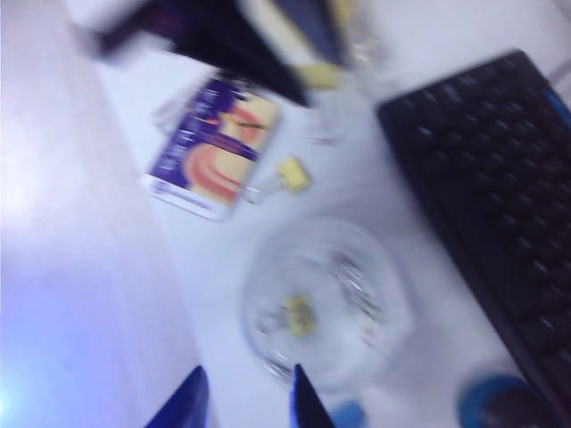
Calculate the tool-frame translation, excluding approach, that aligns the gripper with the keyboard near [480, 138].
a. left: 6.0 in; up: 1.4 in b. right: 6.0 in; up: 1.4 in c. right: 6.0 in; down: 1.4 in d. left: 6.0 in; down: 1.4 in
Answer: c. right: 6.0 in; down: 1.4 in
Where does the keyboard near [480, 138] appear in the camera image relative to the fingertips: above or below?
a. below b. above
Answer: b. above
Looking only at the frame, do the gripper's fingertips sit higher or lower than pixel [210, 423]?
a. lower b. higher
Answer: b. higher
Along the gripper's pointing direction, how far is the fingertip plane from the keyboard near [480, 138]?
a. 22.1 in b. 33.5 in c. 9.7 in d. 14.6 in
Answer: c. 9.7 in
